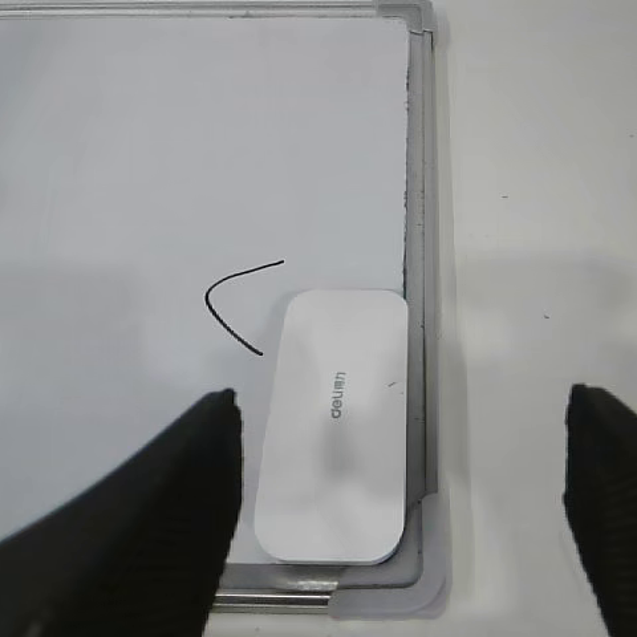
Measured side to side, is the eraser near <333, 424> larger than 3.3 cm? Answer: Yes
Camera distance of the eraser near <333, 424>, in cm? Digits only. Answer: 27.8
